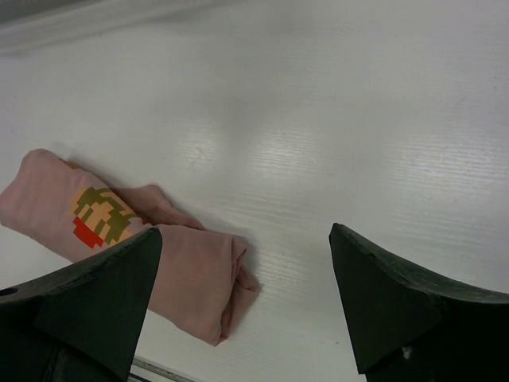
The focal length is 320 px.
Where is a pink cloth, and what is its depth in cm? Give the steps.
Pixel: (56, 203)
Opposite edges: (19, 170), (249, 305)
Span in pixels = √((249 - 19)² + (305 - 170)²) = 267 px
Physical span ≈ 27.2 cm
Distance from the camera = focal length × physical span / span in pixels = 320 × 27.2 / 267 = 32.6 cm
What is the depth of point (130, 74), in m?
0.332
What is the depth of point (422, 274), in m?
0.088
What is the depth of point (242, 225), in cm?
29.4
